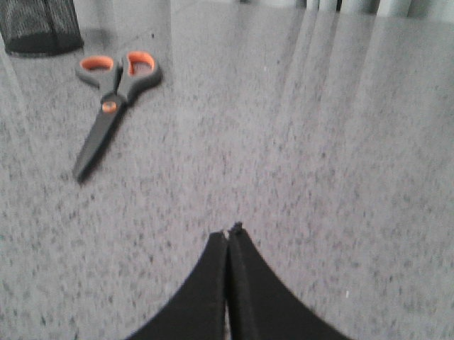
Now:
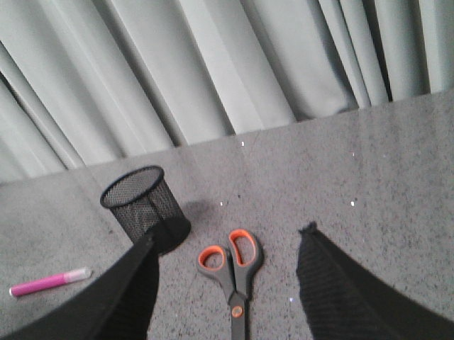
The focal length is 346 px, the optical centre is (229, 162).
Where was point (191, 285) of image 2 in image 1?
[61, 84]
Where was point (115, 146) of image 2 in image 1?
out of view
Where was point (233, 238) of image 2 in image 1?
[131, 59]
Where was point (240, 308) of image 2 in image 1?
[114, 103]
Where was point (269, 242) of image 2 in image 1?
[173, 72]
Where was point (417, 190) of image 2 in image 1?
[340, 67]
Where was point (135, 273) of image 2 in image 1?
on the gripper
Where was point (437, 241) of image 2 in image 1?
[346, 100]
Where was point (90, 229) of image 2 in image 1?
out of view
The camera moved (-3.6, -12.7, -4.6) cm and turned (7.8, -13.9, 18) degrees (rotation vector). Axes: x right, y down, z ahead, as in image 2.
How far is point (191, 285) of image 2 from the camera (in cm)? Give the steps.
Same point in image 1: (61, 84)
Lens distortion: small
With the camera's turn undone = (61, 84) rotated by (-7.8, 13.9, -18) degrees = (149, 174)
Disparity in y = 174 − 285 = -111 px
Pixels from centre = 174 − 162 = 12 px
Depth = (focal length × move down − pixels from centre × move ahead) ÷ disparity = (346 × (-12.7) − 12 × (-4.6)) ÷ (-111) = (-4394.2 − (-55.2)) ÷ (-111) = -4339 ÷ (-111) = 39.1 cm
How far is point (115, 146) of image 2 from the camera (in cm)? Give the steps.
Same point in image 1: out of view, so can't triangulate
Estimated depth ≈ 85.9 cm
